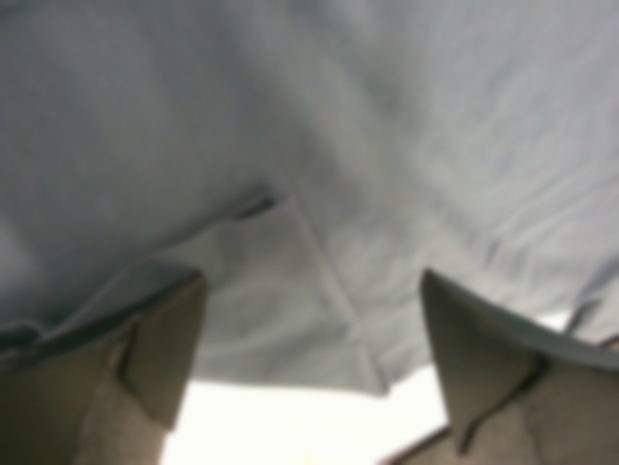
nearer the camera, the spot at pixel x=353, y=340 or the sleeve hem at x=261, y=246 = The sleeve hem at x=261, y=246.
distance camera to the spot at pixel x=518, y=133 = 17.7cm.
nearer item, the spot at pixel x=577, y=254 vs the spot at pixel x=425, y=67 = The spot at pixel x=425, y=67.
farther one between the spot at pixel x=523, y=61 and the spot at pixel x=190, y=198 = The spot at pixel x=523, y=61.
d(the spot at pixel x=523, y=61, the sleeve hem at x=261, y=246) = 13.2cm.
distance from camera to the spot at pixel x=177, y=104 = 11.4cm.
